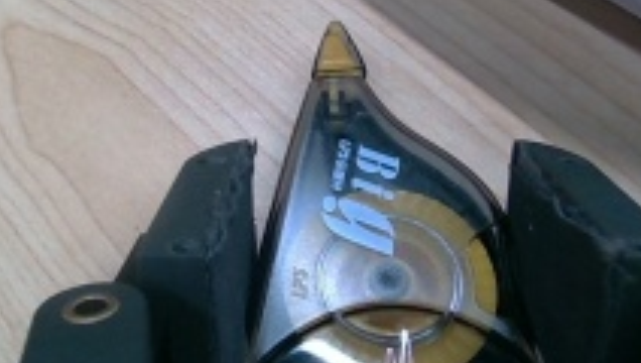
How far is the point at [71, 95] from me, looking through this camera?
Roughly 12.8 centimetres.

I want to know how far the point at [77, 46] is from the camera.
13.4 centimetres or so.

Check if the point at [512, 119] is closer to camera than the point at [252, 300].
no

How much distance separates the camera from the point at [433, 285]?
8.5 centimetres from the camera.

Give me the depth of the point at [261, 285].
8.7 centimetres or so.

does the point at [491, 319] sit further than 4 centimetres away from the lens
yes

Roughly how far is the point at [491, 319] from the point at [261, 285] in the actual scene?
3.0 centimetres or so.

